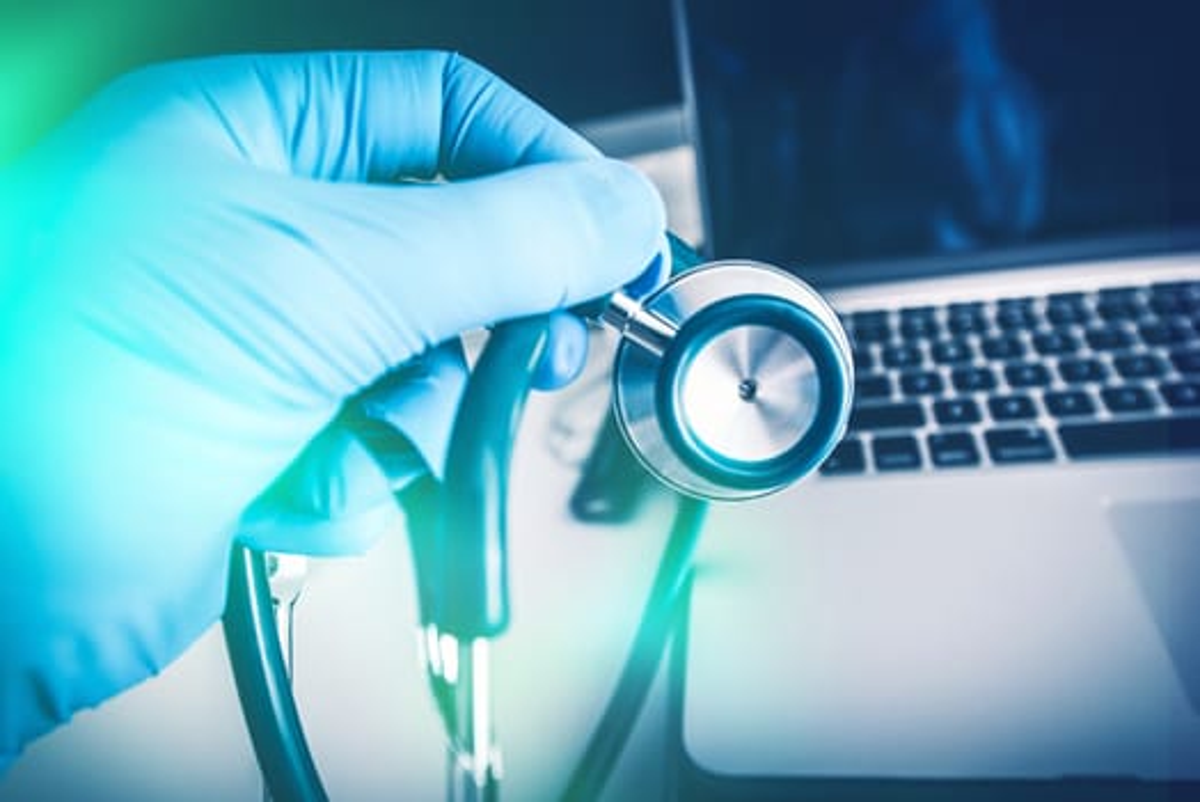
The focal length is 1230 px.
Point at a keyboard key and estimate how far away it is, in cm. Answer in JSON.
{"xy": [887, 415], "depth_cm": 37.4}
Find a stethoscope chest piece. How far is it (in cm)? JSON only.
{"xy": [731, 379], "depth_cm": 26.4}
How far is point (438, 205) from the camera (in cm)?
28.0
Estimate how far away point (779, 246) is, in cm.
48.8
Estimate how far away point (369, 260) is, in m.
0.276
